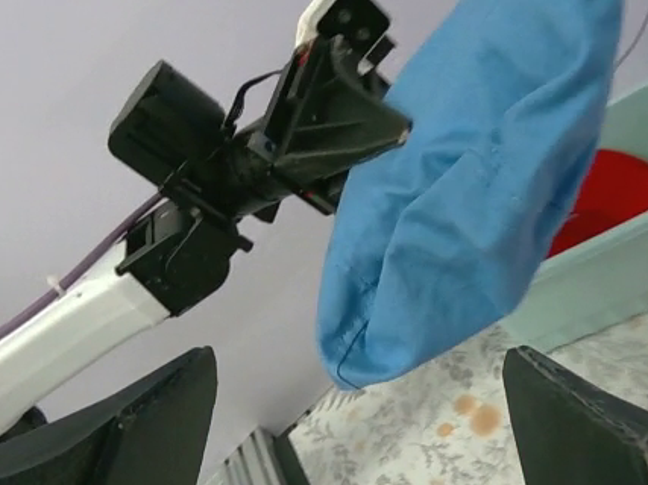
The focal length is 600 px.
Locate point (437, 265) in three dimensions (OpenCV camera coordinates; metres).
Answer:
(0.048, 0.010, 0.248)

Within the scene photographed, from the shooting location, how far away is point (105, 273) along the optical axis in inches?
17.58

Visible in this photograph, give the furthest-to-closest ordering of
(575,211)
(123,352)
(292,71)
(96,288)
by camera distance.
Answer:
1. (123,352)
2. (575,211)
3. (96,288)
4. (292,71)

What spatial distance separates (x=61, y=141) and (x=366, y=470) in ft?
1.829

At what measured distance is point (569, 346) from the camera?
66.1cm

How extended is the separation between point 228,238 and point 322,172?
124 mm

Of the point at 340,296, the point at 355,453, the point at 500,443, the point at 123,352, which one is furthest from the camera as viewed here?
the point at 123,352

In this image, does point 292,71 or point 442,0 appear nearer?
point 292,71

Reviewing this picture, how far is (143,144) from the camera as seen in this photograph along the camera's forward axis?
0.403 meters

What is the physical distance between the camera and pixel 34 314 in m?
0.465

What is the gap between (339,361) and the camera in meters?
0.287

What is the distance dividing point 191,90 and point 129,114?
0.043 meters

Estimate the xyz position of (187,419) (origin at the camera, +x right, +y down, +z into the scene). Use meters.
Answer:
(-0.029, 0.037, 0.125)

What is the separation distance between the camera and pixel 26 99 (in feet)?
2.387

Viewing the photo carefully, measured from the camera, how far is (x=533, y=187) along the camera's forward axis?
21.7cm

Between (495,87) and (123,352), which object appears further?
(123,352)

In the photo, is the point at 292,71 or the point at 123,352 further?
the point at 123,352

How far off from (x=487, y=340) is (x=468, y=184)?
1.842 ft

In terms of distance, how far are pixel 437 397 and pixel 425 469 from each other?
98 mm

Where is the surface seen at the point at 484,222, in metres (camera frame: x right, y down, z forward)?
(0.062, -0.008, 0.227)

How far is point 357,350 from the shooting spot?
28.3 cm

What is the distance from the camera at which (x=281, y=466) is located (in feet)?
2.835

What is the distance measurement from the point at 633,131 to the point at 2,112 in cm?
73.8
